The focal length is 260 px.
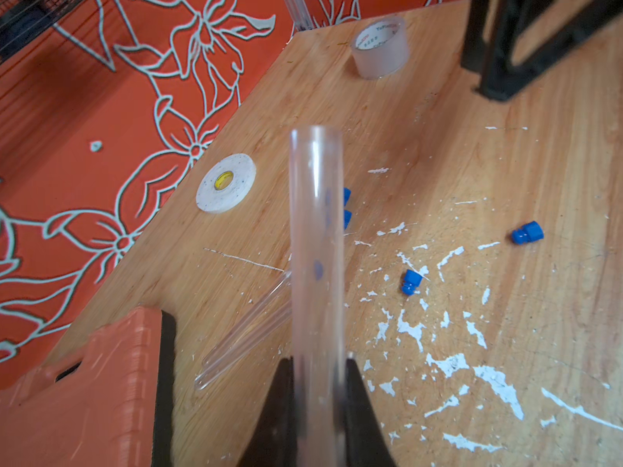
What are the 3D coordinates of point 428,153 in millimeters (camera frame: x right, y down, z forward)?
(148, -95, 321)

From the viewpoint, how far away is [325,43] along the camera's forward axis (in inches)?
23.21

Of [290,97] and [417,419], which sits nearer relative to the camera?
[417,419]

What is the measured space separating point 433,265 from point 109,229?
0.580m

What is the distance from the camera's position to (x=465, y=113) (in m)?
0.325

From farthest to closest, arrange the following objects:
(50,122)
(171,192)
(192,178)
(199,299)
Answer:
(171,192) → (192,178) → (50,122) → (199,299)

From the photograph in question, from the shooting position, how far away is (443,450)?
0.633ft

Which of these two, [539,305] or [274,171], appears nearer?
[539,305]

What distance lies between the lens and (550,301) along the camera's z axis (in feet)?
0.663

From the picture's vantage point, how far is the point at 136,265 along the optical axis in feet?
1.602

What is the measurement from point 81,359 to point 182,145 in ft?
1.332

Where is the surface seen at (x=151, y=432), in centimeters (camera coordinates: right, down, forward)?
(-15.8, 18.5, 27.4)

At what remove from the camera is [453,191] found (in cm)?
28.2

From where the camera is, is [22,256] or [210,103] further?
[210,103]

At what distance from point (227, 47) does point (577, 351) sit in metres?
0.753

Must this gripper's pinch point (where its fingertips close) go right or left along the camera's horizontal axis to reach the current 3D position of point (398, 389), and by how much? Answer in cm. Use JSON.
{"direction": "right", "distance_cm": 7.0}

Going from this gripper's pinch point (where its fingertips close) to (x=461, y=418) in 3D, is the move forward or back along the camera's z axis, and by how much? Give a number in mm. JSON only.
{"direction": "forward", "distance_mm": 99}

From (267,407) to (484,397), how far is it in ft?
0.677

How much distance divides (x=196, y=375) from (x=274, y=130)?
0.394 meters

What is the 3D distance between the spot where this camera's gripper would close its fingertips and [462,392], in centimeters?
17.0

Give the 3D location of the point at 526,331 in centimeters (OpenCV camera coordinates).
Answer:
(17.1, 7.3, 20.1)

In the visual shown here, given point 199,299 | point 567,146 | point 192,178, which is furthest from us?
point 192,178

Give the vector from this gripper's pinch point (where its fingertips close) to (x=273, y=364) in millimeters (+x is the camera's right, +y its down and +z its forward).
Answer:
(-44, 82, 188)

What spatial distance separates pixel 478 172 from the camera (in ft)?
0.916

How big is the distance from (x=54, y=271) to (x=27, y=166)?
16.9 cm

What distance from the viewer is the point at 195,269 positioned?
1.355 ft

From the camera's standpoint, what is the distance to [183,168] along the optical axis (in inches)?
23.77
